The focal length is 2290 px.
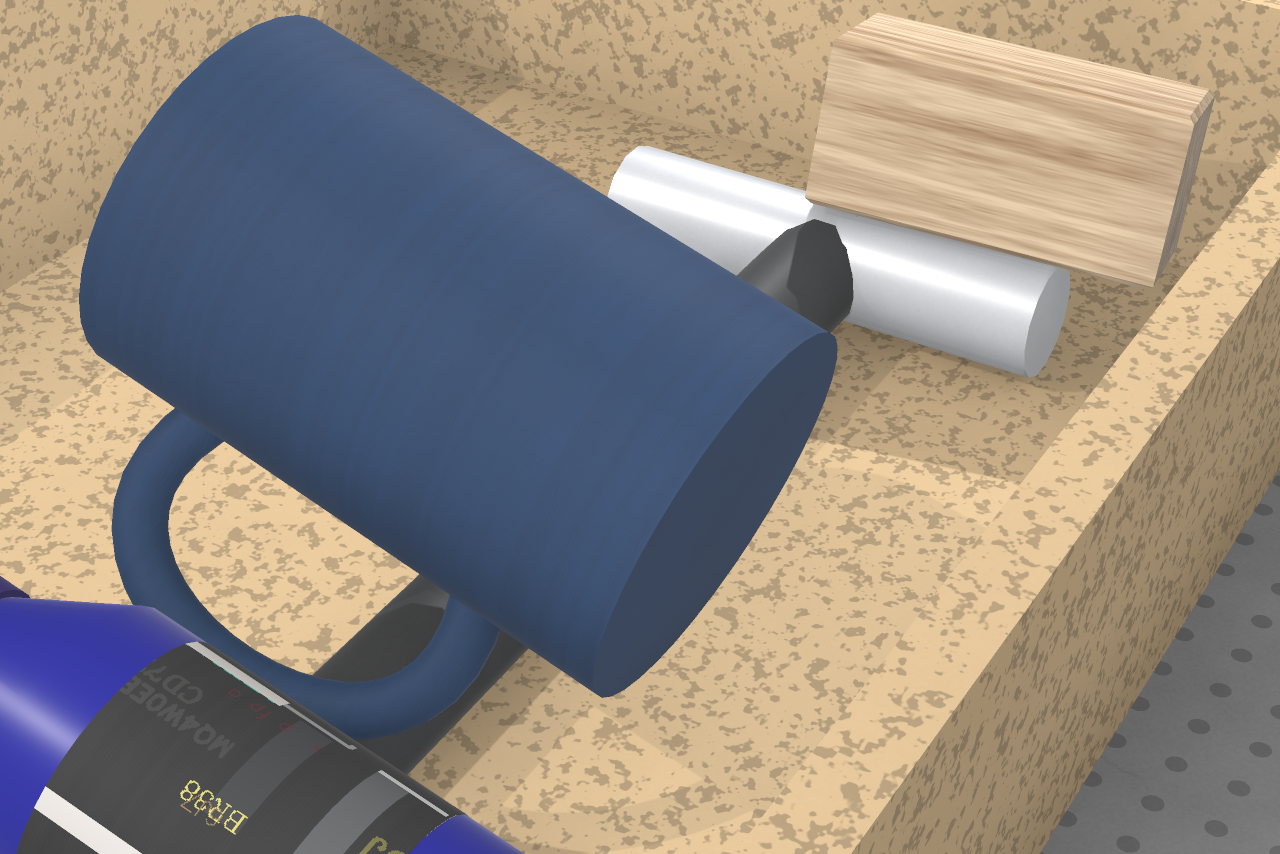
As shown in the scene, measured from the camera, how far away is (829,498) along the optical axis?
488 mm

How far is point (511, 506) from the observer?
0.354 m

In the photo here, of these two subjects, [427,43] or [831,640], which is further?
[427,43]

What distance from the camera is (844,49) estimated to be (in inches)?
20.30

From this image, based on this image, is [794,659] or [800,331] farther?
[794,659]

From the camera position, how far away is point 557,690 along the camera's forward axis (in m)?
0.437

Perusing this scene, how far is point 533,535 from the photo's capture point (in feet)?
1.158

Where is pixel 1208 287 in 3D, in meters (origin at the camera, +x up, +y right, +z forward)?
(0.026, 0.105, 0.422)

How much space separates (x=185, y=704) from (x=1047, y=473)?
0.143 m

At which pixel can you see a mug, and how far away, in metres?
(436,367), 0.356 metres

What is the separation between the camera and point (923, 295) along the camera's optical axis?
520mm

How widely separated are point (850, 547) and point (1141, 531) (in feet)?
0.286

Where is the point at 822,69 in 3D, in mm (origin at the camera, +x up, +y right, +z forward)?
(93, 47, 595)

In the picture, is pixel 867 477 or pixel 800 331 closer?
pixel 800 331

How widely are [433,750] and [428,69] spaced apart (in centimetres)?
28.2

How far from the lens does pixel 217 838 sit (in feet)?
1.075

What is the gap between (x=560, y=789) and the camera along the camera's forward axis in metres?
0.416

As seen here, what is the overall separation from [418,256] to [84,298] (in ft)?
0.205
